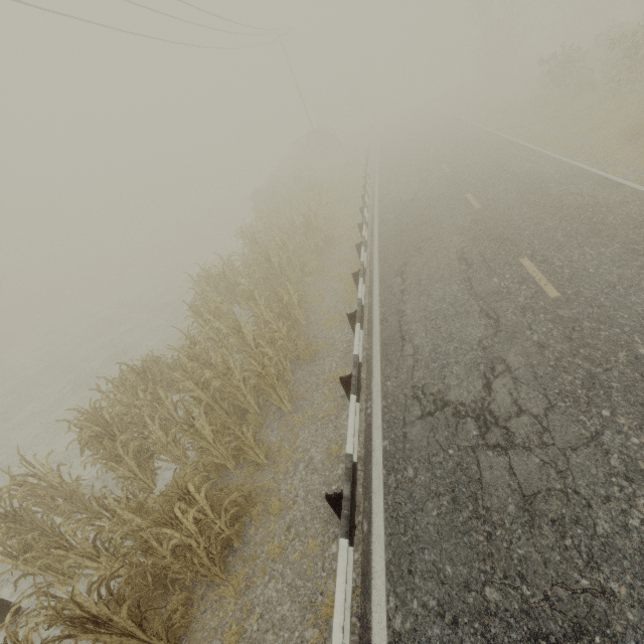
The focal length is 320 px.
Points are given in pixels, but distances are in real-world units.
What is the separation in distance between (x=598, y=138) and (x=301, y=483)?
17.2m

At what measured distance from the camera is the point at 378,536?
418cm

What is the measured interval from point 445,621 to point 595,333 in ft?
15.7

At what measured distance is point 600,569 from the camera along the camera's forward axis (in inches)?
124

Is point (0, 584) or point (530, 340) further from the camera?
point (0, 584)

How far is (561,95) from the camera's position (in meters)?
19.3

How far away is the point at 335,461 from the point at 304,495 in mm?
717

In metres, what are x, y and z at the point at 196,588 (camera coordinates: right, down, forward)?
(-1.80, 3.82, 4.62)

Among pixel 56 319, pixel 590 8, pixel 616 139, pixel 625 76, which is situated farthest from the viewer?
pixel 590 8

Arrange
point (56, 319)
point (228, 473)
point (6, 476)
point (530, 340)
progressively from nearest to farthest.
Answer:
1. point (530, 340)
2. point (228, 473)
3. point (6, 476)
4. point (56, 319)

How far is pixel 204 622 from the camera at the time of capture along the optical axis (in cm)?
425

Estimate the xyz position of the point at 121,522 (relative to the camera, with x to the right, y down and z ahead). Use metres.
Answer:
(-3.26, 3.26, 5.23)

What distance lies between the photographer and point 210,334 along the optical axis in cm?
914

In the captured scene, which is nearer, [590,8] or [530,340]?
[530,340]

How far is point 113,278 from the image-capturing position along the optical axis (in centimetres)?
2875

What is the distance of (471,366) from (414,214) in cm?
874

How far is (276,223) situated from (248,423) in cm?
1157

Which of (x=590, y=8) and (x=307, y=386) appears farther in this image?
(x=590, y=8)

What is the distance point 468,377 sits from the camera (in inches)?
219

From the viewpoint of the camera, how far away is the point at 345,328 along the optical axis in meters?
8.55

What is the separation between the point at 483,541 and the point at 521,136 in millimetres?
19993
